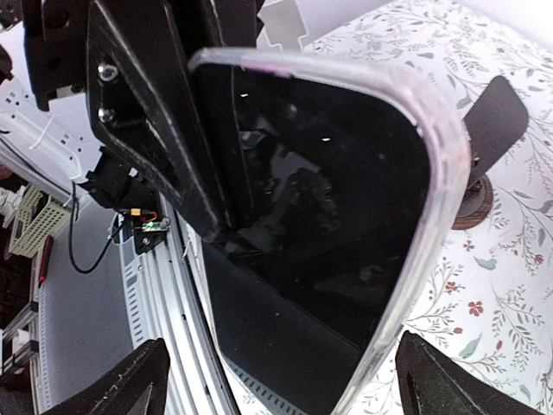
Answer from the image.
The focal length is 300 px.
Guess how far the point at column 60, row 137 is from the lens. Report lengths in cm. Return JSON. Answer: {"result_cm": 33}
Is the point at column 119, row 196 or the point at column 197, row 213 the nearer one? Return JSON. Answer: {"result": "point at column 197, row 213"}
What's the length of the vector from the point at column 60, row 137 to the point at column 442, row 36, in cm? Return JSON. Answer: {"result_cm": 66}
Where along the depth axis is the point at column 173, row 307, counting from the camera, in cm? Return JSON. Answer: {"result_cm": 39}
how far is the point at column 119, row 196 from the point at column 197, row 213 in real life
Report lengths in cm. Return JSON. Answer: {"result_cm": 43}
